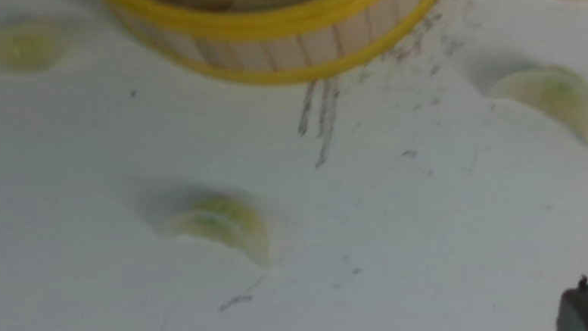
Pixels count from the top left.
- camera range to the spot at 425,5: 382 millimetres.
- real distance the spot at 178,232 to the spot at 425,5: 184 millimetres.
- distance to the spot at 22,8 minus distance to the spot at 577,113: 94 millimetres.
